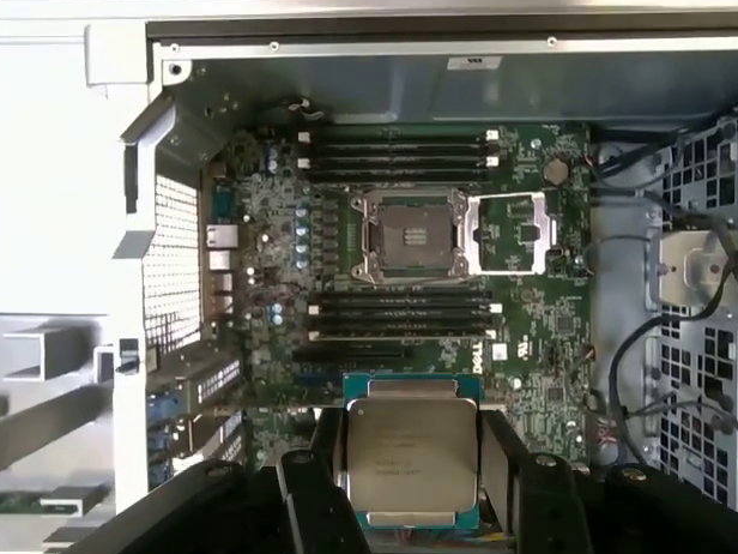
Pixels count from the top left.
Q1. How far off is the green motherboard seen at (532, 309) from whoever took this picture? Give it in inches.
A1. 15.1

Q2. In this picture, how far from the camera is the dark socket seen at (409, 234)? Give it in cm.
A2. 38.3

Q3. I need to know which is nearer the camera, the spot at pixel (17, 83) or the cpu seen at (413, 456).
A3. cpu seen at (413, 456)

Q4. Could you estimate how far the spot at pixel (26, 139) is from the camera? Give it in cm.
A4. 41.3

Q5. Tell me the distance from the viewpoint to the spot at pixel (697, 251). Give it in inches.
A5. 11.8

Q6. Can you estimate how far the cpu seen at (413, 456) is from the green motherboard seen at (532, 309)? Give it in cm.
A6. 26.0

